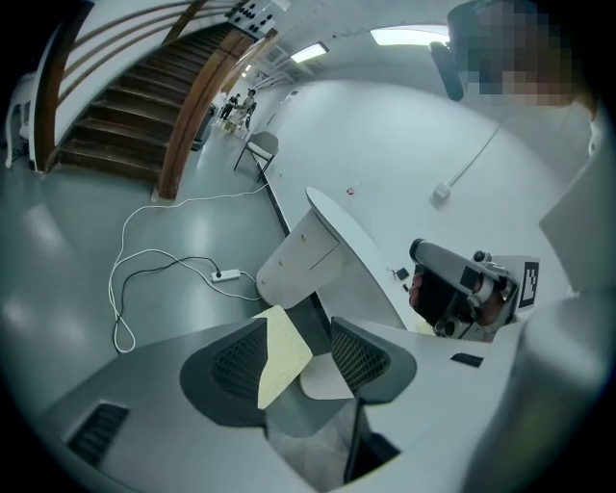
The surface at 408,318 sits 45.0 cm from the camera.
Depth comparison of the power strip at 228,276 and the surface at 268,126: the farther is the surface at 268,126.
distance from the surface at 315,138 to the power strip at 228,276 is roughly 188.9 cm
A string stretched from the surface at 384,291 to the cushion at 281,355 would measure 40.0 cm.
Comparing the table at 339,232 and the cushion at 281,355, the smaller distance from the camera belongs to the cushion.
Of the two, the surface at 419,252 and the surface at 384,291, the one nearest the camera is the surface at 419,252.
